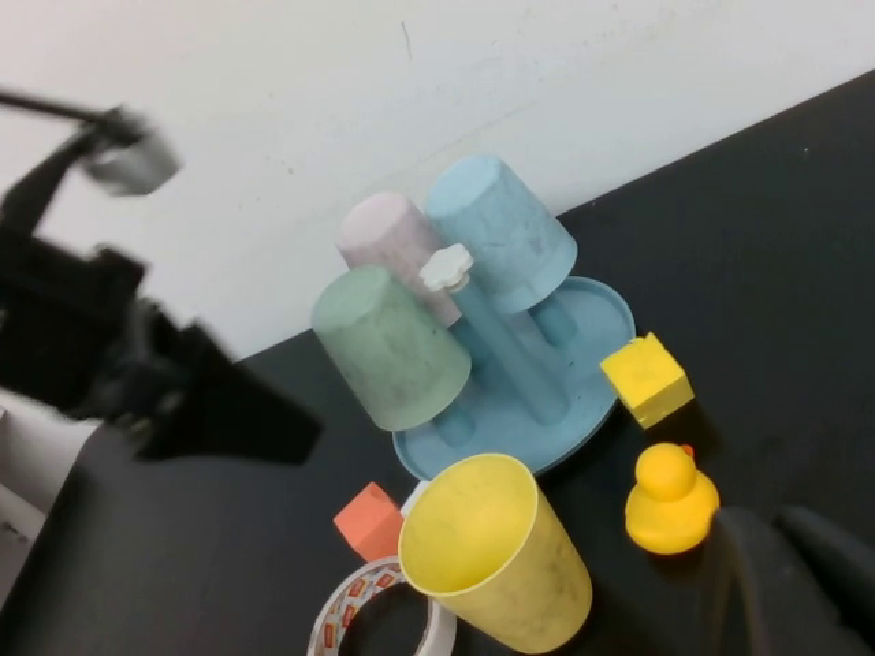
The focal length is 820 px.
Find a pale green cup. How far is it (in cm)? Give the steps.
Position in the image: (390, 349)
Opposite edges: (342, 275), (439, 414)
Span in pixels = √((439 - 342)² + (414 - 275)²) = 169 px
True span ≈ 8.6 cm
Distance = focal length × true span / span in pixels = 820 × 8.6 / 169 = 41.7 cm
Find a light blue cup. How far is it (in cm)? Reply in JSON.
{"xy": [499, 233], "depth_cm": 42.5}
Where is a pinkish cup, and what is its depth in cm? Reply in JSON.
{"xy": [386, 230], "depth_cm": 43.2}
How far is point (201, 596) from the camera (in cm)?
50.0
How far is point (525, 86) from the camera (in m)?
0.516
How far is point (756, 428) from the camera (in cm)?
36.9
